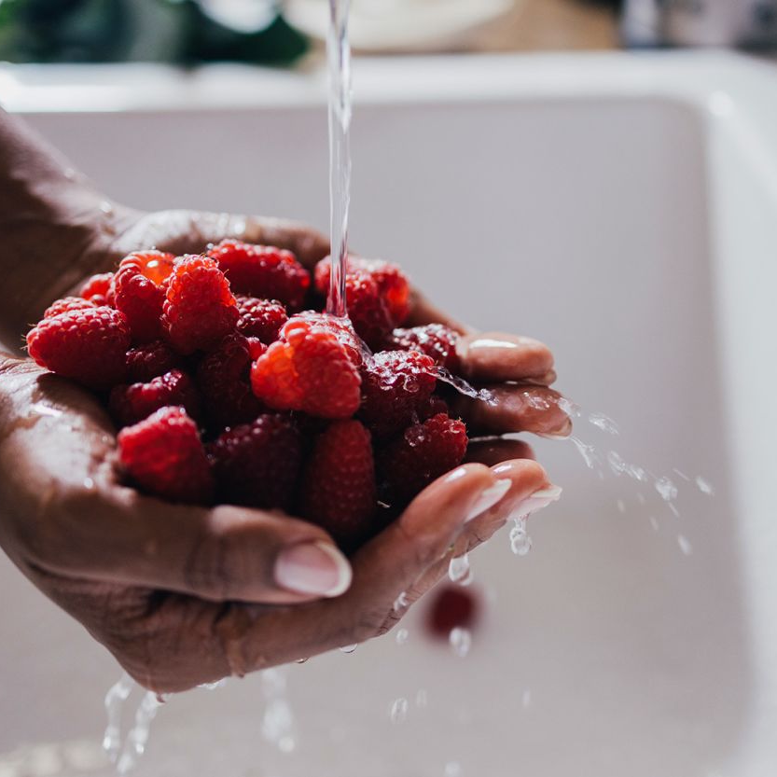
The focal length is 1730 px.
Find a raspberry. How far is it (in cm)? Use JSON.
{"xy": [341, 485], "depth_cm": 39.2}
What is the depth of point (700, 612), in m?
0.593
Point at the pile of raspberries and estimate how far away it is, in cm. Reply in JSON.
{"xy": [261, 381], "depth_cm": 40.2}
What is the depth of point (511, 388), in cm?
45.7
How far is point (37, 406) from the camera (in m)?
0.397
